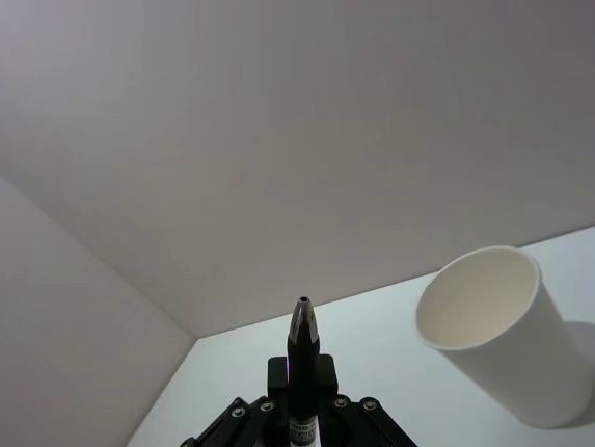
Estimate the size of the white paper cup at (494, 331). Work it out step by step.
True size ≈ 13.0 cm
Opposite edges: (458, 259), (543, 426)
Apparent size = √((543 − 458)² + (426 − 259)²) = 187 px
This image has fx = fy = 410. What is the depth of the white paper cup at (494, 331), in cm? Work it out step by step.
Distance = focal length × true size ÷ apparent size = 410 × 13.0 ÷ 187 = 28.5 cm
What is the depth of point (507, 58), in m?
0.31
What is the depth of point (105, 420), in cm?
76.2
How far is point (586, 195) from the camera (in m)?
0.37
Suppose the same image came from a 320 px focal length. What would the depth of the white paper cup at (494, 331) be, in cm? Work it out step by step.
Distance = focal length × true size ÷ apparent size = 320 × 13.0 ÷ 187 = 22.2 cm
